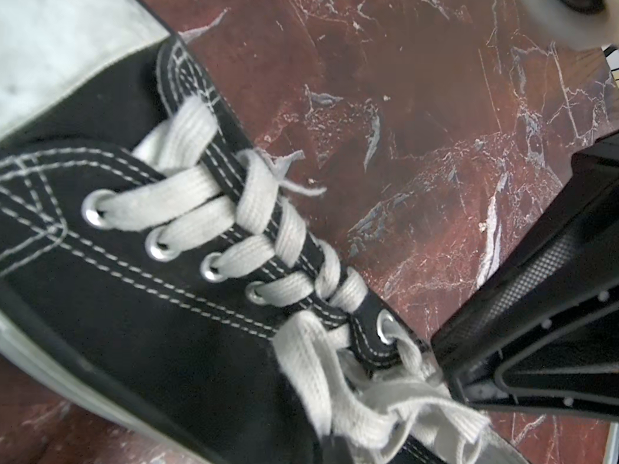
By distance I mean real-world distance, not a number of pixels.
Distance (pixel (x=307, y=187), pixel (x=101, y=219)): 96 mm.
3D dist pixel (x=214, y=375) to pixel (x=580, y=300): 103 mm.
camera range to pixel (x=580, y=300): 102 mm.
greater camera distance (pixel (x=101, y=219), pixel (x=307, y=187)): Pixel (x=307, y=187).
